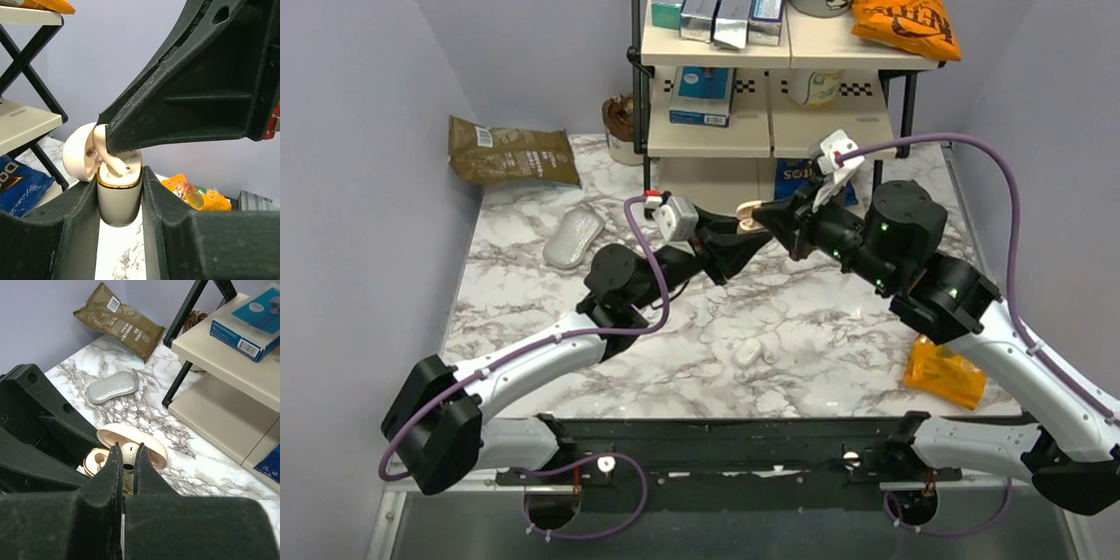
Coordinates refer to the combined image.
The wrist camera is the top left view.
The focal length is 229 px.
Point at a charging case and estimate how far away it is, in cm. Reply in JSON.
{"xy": [118, 201], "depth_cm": 9.0}
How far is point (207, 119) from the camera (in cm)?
12.8
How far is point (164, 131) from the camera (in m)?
0.123
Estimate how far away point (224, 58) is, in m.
0.115
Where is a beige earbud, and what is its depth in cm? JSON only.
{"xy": [108, 156], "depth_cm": 11.5}
